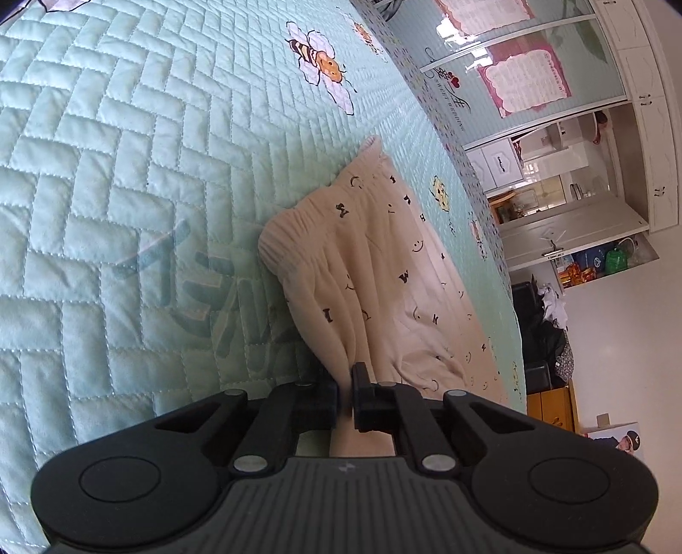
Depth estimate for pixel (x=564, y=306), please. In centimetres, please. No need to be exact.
Approx. 218 centimetres

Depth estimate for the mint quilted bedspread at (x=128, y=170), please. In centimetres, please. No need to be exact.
Approx. 10 centimetres

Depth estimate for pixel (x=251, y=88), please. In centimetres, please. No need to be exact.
Approx. 18 centimetres

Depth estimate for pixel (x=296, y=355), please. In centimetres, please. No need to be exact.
Approx. 15 centimetres

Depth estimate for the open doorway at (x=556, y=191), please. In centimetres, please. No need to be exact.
Approx. 407 centimetres

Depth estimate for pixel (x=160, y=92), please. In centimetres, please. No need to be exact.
Approx. 12 centimetres

